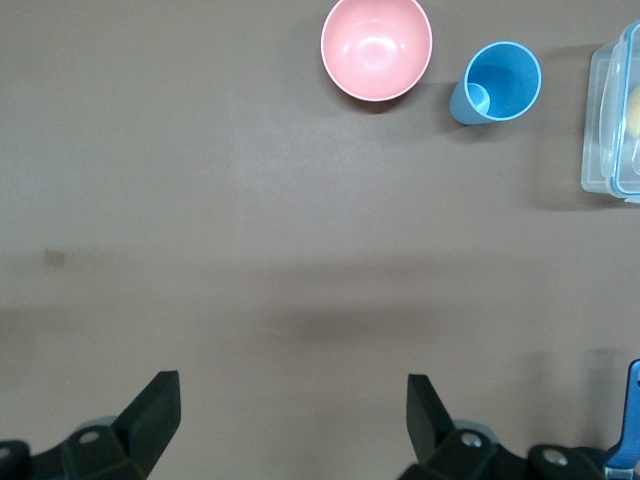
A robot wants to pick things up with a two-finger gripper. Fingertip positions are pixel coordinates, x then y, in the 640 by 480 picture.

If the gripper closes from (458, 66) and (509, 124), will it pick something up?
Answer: Yes

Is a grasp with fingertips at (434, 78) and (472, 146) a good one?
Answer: No

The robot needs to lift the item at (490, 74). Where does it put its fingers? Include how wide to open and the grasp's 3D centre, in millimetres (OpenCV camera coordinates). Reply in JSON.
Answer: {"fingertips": [[464, 62], [504, 124]], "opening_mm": 90, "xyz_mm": [197, -180, 468]}

